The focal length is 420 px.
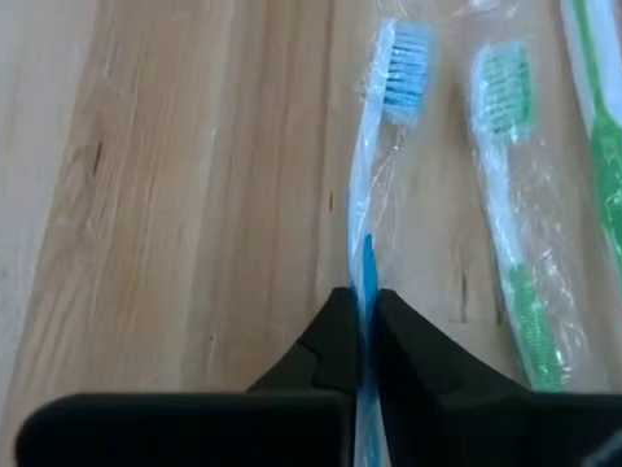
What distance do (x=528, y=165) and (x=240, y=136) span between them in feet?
0.291

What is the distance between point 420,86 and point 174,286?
94 mm

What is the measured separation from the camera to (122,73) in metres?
0.133

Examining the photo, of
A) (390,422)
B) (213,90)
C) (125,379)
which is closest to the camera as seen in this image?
(390,422)

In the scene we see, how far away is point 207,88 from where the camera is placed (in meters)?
0.132

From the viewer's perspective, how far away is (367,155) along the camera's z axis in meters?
0.127

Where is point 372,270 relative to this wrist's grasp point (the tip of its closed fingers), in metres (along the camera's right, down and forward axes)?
(0.003, -0.009, 0.008)

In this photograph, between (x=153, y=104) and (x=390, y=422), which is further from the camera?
(x=153, y=104)

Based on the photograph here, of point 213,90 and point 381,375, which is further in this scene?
point 213,90

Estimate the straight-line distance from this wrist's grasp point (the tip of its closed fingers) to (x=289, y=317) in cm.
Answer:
2.2

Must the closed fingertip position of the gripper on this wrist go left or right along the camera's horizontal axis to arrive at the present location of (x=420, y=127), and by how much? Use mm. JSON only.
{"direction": "right", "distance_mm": 20}

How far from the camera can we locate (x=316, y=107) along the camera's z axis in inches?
5.16

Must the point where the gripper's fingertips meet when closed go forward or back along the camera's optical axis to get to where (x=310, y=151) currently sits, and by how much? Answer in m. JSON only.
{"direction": "forward", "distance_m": 0.019}

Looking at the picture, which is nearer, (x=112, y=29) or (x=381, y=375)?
(x=381, y=375)

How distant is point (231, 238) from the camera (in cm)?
12.1

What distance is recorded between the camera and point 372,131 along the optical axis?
129mm

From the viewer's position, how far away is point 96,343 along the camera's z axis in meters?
0.114

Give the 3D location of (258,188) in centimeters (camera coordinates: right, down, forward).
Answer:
(-1.5, -1.3, 12.5)

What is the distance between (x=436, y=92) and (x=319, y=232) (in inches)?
2.34

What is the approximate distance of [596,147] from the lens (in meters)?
0.127

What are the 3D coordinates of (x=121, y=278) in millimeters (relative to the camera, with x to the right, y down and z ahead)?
(-53, 12, 118)

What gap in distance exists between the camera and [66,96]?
13.1 centimetres

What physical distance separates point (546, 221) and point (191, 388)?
112mm

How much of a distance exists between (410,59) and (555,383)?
10.4 cm

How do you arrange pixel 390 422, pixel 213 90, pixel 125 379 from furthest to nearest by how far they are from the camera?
pixel 213 90, pixel 125 379, pixel 390 422

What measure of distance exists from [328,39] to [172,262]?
3.38 inches

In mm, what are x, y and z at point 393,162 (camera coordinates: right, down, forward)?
(25, -21, 127)
